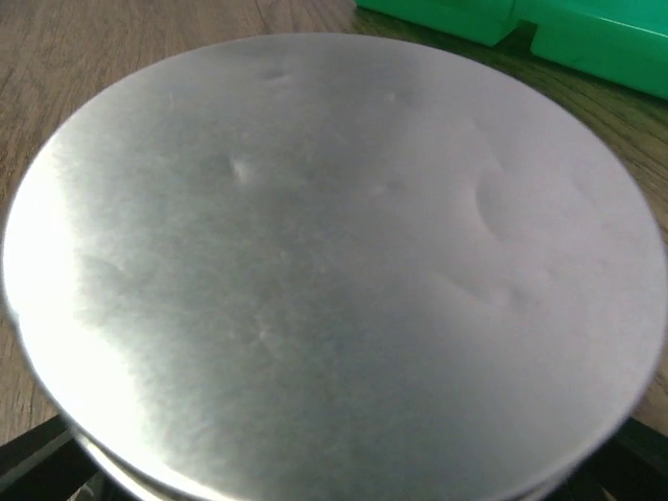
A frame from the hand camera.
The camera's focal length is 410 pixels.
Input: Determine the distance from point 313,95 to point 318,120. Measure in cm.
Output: 0.7
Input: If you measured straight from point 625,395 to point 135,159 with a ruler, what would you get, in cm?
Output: 6.1
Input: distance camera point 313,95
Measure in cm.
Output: 6.5
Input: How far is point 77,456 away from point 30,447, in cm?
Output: 0.7
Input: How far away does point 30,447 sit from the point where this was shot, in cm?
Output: 6.0
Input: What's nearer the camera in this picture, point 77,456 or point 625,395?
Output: point 625,395
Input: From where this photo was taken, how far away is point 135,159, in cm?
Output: 5.3
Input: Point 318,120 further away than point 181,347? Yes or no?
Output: yes
